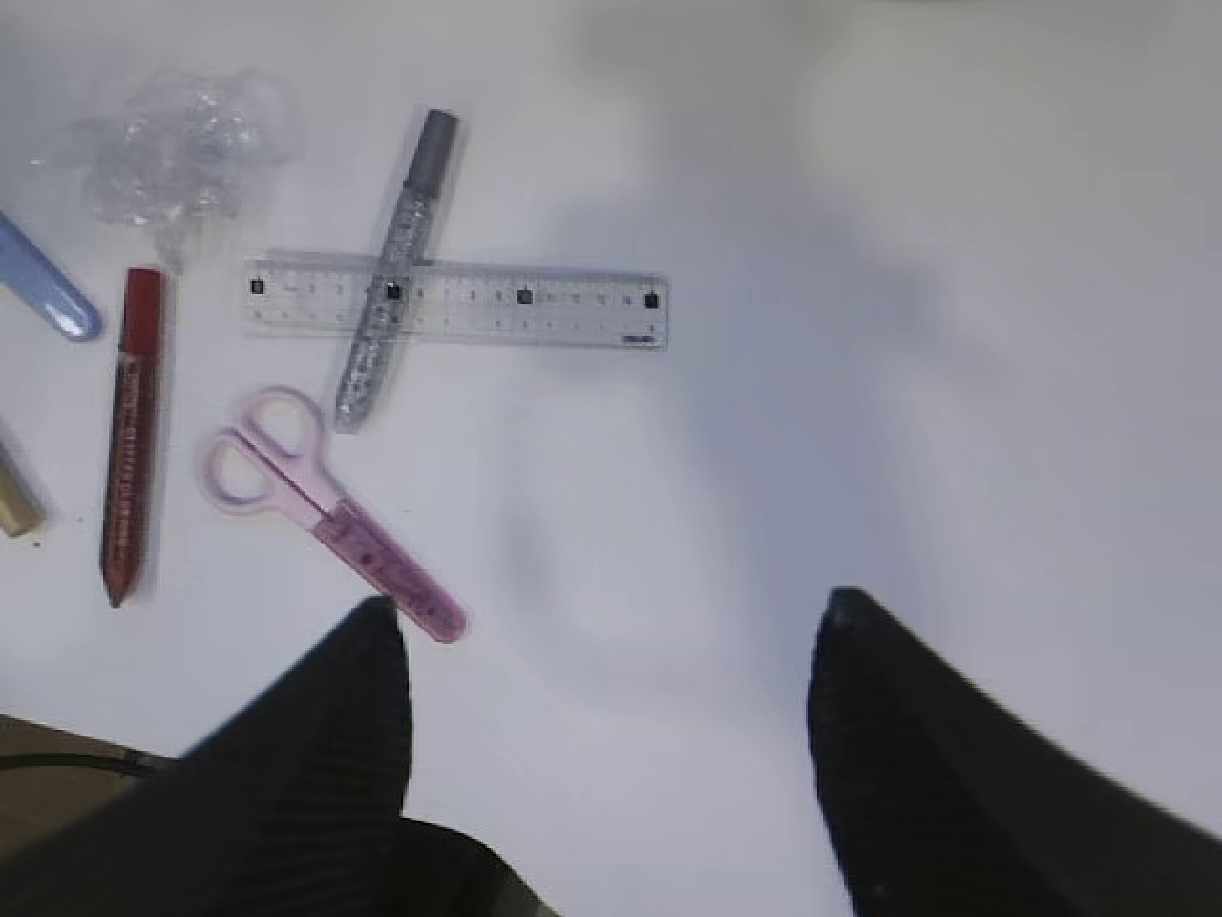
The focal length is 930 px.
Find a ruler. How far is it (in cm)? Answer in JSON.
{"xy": [461, 304], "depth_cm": 36.3}
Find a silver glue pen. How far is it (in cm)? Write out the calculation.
Location: (392, 268)
Endpoints: (346, 430), (447, 113)
Size in the image = sqrt((447 - 346)^2 + (430 - 113)^2) = 333 px
Actual size: about 13.0 cm
Depth = focal length * actual size / size in the image = 930 * 13.0 / 333 = 36.3 cm
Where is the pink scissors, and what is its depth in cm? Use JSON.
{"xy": [335, 512], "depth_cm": 36.8}
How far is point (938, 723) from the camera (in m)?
0.09
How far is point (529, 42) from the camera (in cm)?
37.7
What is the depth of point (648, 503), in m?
0.37
